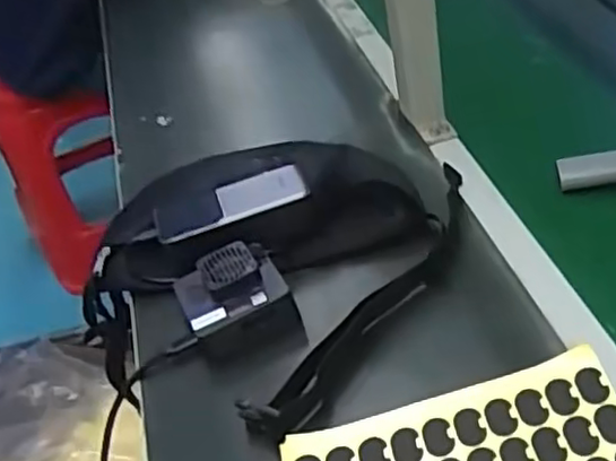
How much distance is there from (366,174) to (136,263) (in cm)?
21.2

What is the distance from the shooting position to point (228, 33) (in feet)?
4.022

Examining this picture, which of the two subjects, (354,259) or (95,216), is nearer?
(354,259)

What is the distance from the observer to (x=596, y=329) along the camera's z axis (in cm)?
50.1

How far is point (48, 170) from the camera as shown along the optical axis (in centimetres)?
184.6

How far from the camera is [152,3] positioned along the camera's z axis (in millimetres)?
1323

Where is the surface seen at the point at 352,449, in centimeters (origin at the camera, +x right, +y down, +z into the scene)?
(3.0, 14.7, 48.2)

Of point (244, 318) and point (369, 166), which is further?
point (369, 166)

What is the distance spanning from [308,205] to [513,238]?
18.1cm

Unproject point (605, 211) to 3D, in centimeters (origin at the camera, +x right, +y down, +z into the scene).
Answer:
(27.4, -1.9, 62.8)

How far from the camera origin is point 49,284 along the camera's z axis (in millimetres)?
2470

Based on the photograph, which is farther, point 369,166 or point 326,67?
point 326,67

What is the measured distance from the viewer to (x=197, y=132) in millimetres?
1189

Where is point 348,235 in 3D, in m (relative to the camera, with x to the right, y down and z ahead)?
(0.038, 0.005, 0.640)

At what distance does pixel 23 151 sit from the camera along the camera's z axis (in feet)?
5.869

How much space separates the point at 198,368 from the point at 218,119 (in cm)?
64.0

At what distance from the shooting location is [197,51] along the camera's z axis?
1.259 meters

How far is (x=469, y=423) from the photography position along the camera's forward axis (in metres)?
0.468

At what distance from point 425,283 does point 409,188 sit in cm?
9.1

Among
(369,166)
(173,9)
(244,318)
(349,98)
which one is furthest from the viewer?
(173,9)

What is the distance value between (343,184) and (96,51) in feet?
3.045

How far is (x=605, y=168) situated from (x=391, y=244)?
0.208m

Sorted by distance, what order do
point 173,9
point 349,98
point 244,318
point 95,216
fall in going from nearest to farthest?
point 244,318 < point 349,98 < point 173,9 < point 95,216
